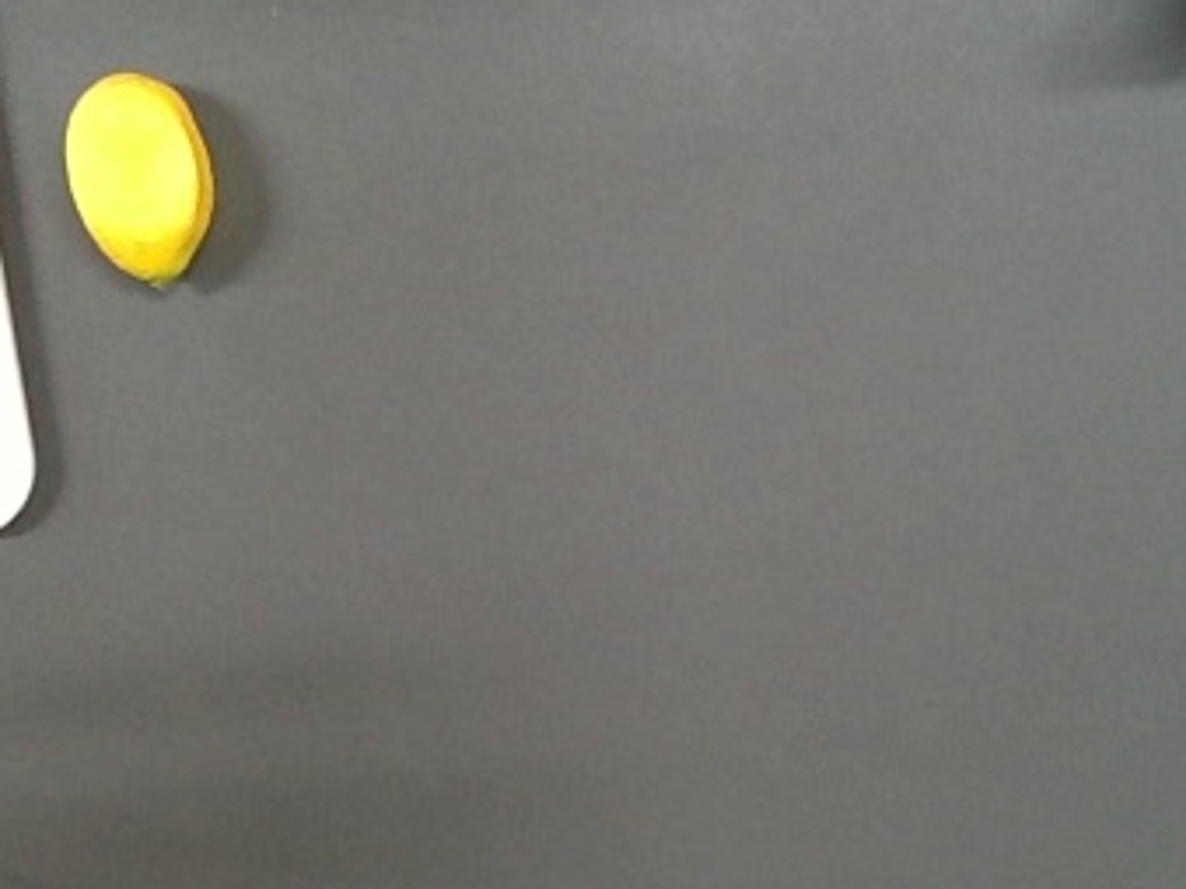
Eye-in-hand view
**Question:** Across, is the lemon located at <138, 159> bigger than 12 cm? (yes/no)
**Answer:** no

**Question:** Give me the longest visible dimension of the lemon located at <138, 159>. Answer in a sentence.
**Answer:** I'd guess 8.2 cm.

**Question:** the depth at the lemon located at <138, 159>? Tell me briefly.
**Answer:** Estimated at 54.5 cm.

